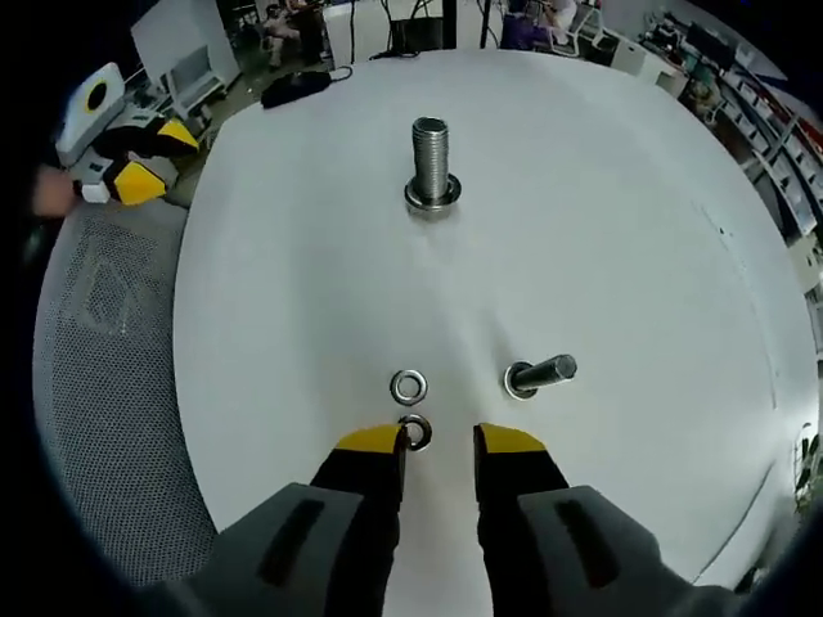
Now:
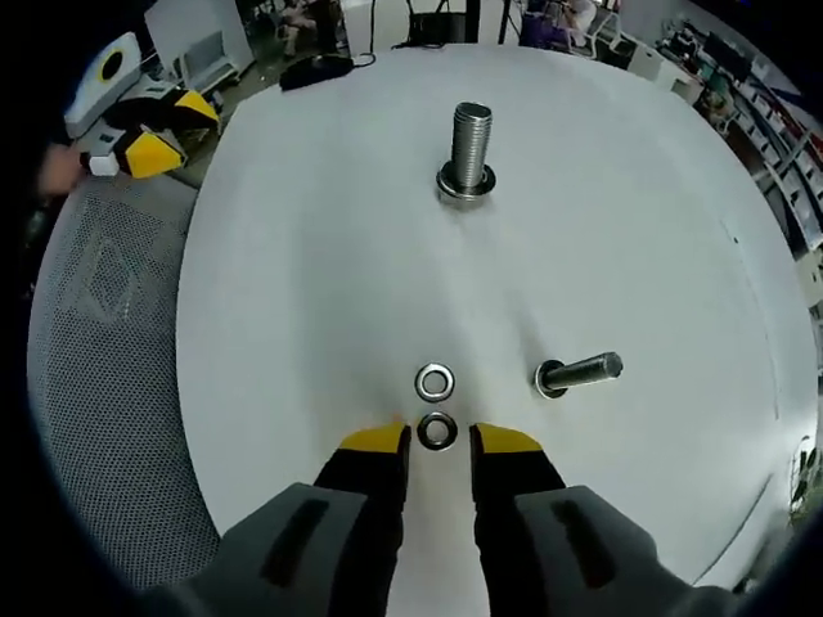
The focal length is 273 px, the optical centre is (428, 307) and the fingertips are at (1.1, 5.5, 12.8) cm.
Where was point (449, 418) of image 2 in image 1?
[424, 420]
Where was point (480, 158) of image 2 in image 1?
[442, 170]
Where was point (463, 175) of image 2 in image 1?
[428, 187]
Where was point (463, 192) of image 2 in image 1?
[429, 203]
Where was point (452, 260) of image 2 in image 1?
[421, 270]
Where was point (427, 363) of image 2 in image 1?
[401, 368]
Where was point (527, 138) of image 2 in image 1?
[498, 143]
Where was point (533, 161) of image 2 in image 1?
[502, 166]
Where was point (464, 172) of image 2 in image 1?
[429, 185]
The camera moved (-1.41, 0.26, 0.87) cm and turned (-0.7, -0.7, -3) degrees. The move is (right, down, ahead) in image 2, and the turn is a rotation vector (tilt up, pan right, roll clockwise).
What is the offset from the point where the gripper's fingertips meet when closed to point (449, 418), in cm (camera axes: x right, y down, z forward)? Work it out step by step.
In image 1: (424, 420)
Lens distortion: too large to triangulate
Estimated depth ≈ 12.7 cm
Right of the camera ≈ 1.0 cm
Down from the camera ≈ 5.5 cm
From the fingertips = (right, down, depth) - fingertips = (1.0, 5.5, 12.7) - (1.1, 5.5, 12.8) = (-0.1, 0.0, -0.1) cm
Would closing now pinch that exact spot? yes
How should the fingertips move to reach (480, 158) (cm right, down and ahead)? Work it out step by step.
In image 1: (442, 170)
Lens distortion: too large to triangulate
Estimated depth ≈ 13.6 cm
Right of the camera ≈ 2.9 cm
Down from the camera ≈ -8.4 cm
From the fingertips = (right, down, depth) - fingertips = (2.9, -8.4, 13.6) - (1.1, 5.5, 12.8) = (1.8, -13.9, 0.8) cm
Would closing now pinch that exact spot? no
